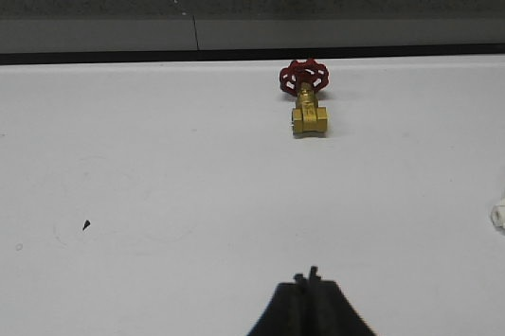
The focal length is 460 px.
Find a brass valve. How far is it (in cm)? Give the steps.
Pixel: (304, 78)
Endpoints: (303, 62), (306, 132)
Apparent size = sqrt((306 - 303)**2 + (132 - 62)**2) = 70 px
Physical size ~ 7.3 cm
Distance = focal length * physical size / apparent size = 460 * 7.3 / 70 = 48.0 cm
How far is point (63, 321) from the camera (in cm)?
33.7
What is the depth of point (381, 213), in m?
0.410
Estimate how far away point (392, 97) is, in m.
0.514
